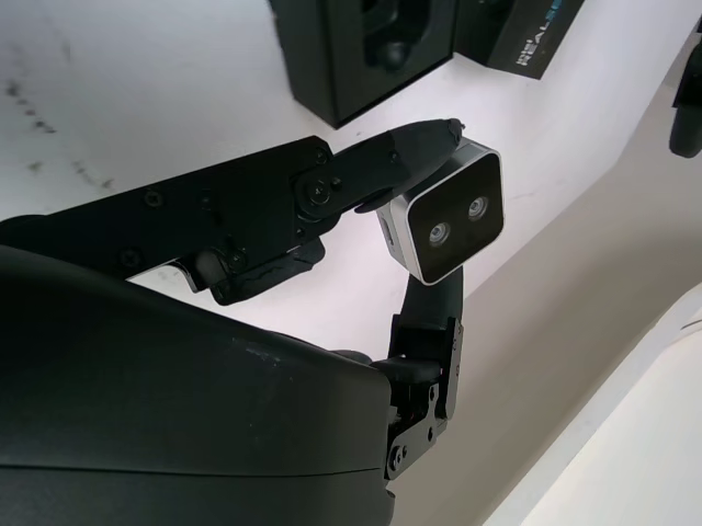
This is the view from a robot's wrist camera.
Say the depth of the point at (295, 114).
approximately 23.4 cm
Estimate the true distance between the point at (510, 115) and the point at (90, 149).
approximately 35.9 cm
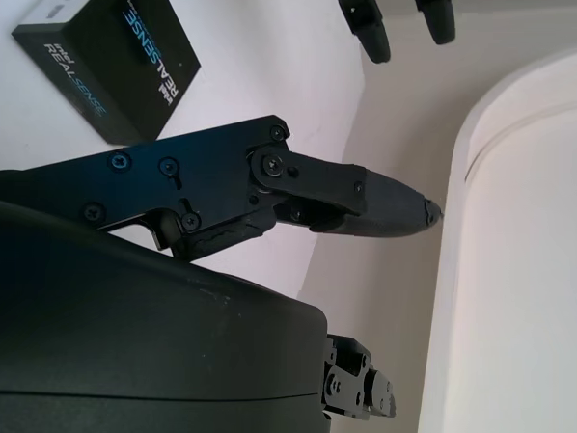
Say the depth of the point at (416, 300).
approximately 78.9 cm
Estimate the true distance between the point at (574, 77) and the point at (554, 332).
approximately 57.7 cm
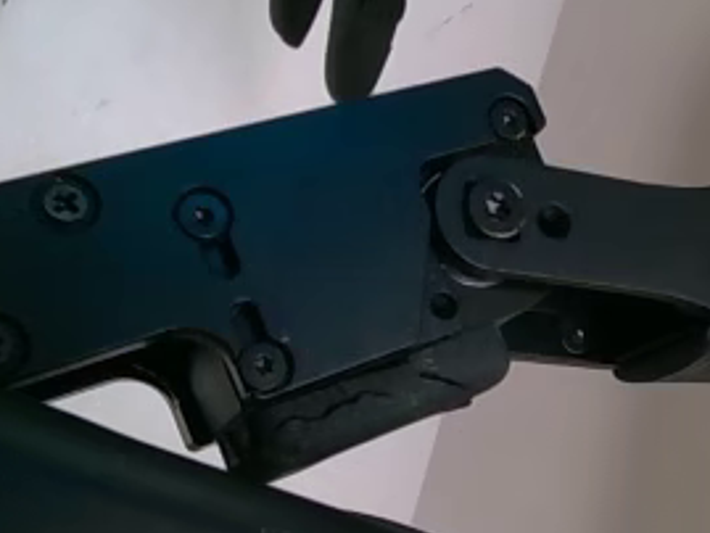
Say the depth of the point at (655, 122).
approximately 95.4 cm
Estimate the true distance between the point at (257, 91) and the point at (679, 452).
approximately 47.8 cm
